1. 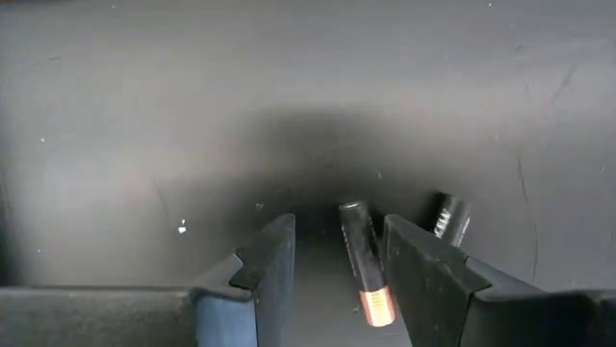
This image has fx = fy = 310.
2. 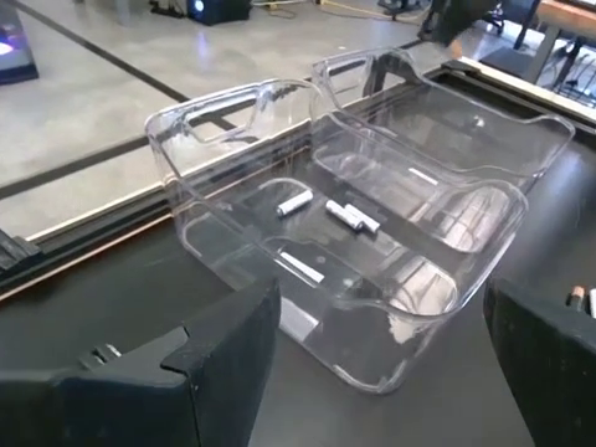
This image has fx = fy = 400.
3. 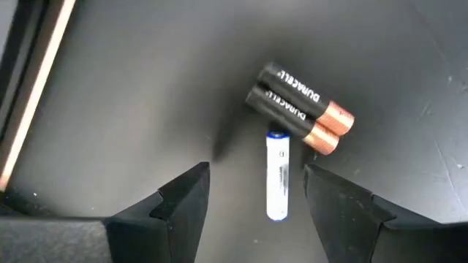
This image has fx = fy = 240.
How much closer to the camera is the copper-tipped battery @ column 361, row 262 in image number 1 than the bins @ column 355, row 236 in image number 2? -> 28.2 cm
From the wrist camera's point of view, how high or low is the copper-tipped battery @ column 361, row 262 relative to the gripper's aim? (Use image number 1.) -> 0.8 cm down
